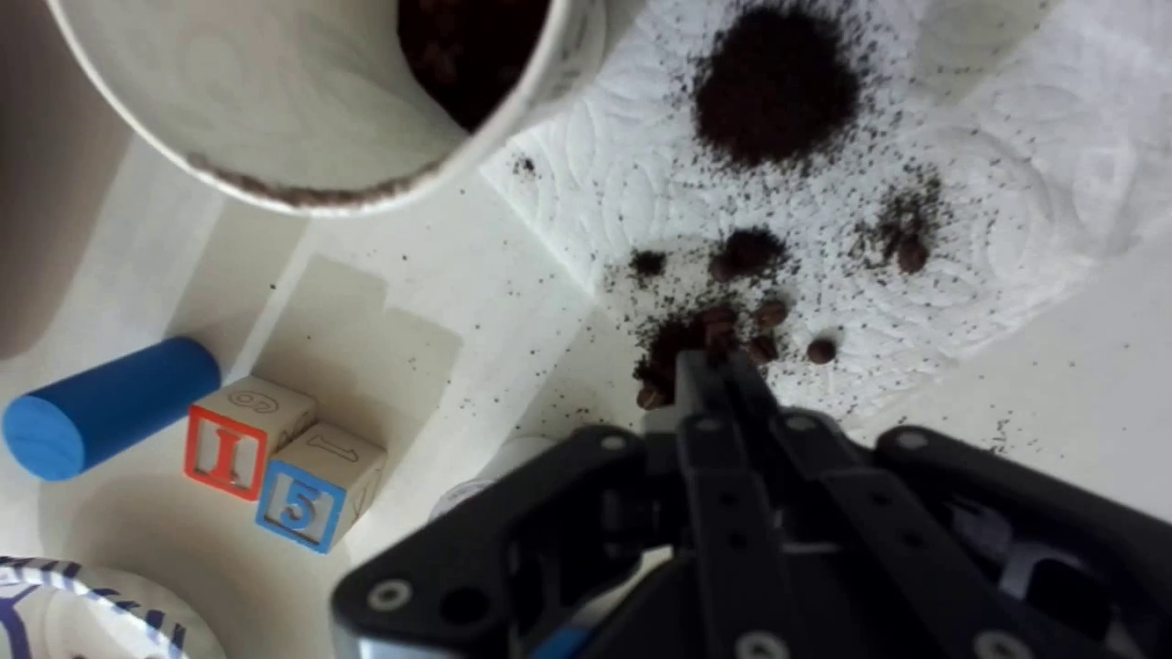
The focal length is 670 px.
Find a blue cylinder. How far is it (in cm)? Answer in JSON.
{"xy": [119, 403], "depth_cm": 21.9}
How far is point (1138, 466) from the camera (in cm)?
21.0
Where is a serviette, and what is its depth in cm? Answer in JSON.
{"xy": [1025, 220], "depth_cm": 19.5}
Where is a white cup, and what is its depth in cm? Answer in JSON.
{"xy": [274, 109], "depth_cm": 13.3}
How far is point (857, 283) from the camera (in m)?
0.208
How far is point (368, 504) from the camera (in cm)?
26.2
